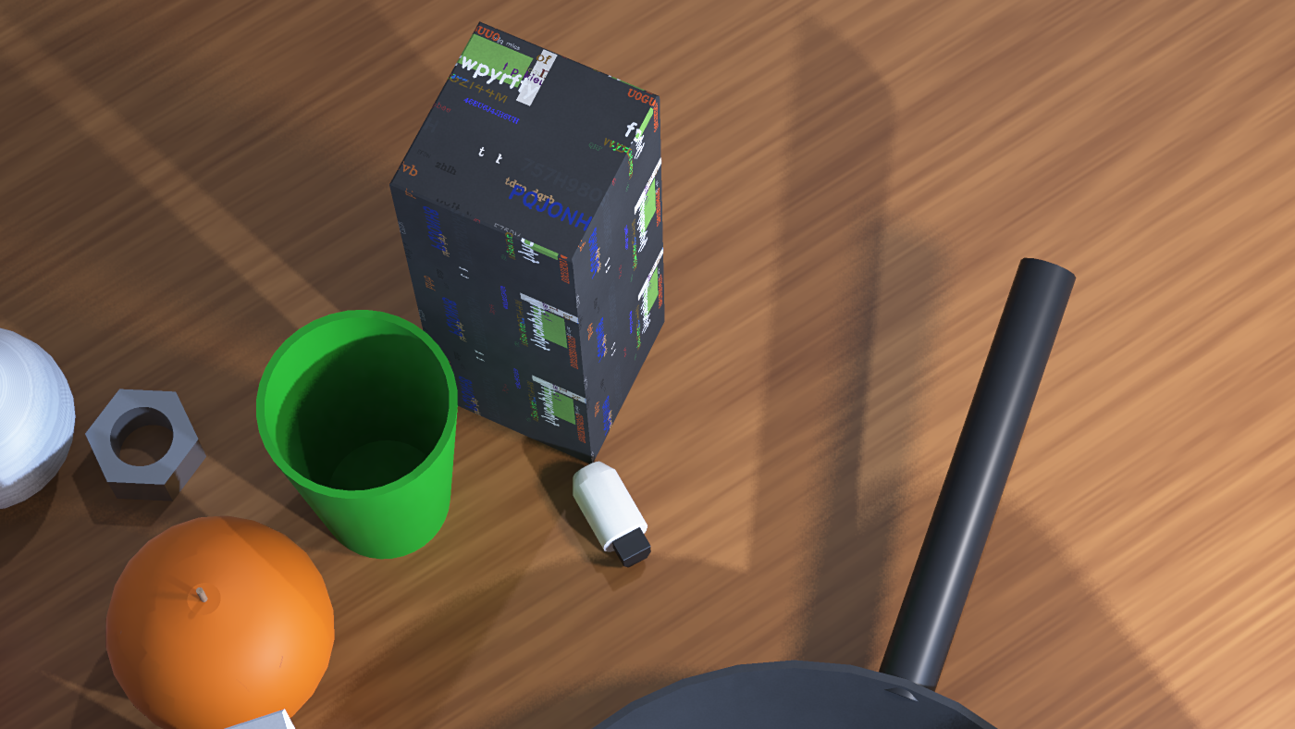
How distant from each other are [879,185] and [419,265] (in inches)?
9.46

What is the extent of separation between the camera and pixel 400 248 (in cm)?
116.2

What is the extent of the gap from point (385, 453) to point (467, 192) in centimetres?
20.4

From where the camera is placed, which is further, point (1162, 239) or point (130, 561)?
point (1162, 239)

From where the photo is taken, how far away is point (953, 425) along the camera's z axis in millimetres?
1131

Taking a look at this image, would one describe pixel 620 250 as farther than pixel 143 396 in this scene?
No

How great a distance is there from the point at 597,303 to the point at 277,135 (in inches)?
9.21

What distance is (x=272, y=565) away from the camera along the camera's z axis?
1.04 m

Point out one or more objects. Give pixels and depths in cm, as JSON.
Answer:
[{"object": "cup", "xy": [363, 427], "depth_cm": 111.5}, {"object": "plug", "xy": [611, 512], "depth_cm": 110.1}]

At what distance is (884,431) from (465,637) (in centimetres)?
18.4

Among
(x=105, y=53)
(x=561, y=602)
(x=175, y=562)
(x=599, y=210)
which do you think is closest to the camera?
(x=599, y=210)

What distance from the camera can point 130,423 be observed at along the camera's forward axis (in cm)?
112.7

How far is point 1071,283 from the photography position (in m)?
1.08

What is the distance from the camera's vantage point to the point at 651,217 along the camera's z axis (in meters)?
1.03

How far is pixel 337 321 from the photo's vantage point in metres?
1.04

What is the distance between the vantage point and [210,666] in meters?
1.02

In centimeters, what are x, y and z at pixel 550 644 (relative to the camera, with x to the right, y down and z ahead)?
(-3.7, 10.8, 110.0)

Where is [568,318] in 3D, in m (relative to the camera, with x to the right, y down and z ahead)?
(-0.027, -0.016, 0.989)
